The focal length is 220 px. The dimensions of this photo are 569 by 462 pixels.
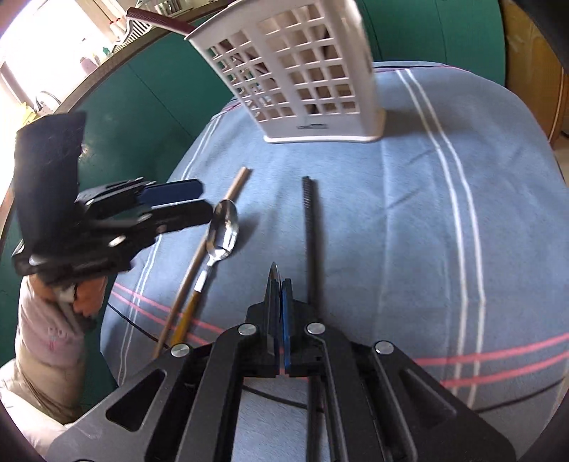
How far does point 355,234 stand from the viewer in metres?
0.147

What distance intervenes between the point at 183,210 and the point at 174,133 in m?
0.595

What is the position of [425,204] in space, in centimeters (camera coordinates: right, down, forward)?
(10.2, -1.9, 13.2)

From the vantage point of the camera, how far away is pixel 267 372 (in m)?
0.067

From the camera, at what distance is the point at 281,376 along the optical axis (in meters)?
0.119

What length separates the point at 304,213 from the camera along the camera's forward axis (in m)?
0.174

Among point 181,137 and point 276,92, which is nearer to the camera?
point 276,92

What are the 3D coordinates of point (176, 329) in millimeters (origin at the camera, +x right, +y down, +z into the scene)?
(-98, 92, 171)

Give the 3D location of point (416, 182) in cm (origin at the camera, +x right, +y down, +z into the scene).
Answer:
(10.3, -3.6, 14.1)

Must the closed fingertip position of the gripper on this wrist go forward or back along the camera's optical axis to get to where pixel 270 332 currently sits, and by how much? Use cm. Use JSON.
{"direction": "back", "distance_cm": 4.8}

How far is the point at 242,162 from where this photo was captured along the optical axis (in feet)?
0.819

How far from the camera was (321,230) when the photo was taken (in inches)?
6.33

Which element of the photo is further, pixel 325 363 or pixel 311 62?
pixel 311 62

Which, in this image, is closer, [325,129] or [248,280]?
[248,280]

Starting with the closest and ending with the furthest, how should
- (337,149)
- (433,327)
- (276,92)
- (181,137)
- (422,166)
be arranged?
(433,327)
(422,166)
(276,92)
(337,149)
(181,137)

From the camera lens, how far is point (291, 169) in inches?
8.11

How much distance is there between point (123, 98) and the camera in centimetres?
40.7

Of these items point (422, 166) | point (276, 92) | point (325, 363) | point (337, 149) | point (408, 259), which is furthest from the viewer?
point (337, 149)

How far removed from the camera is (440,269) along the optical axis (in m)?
0.108

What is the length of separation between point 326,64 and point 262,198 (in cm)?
13.2

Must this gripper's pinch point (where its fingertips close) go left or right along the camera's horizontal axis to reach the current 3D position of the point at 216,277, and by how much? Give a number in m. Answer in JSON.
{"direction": "left", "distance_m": 0.057}

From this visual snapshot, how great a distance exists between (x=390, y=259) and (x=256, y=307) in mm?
89

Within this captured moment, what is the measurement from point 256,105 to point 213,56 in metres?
0.071

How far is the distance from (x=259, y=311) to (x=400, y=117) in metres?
0.216

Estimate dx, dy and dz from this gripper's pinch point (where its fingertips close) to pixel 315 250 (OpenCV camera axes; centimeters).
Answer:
(2.3, -2.2, 2.6)

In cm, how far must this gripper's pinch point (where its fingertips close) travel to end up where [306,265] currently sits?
3.0

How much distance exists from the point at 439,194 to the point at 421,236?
0.038m
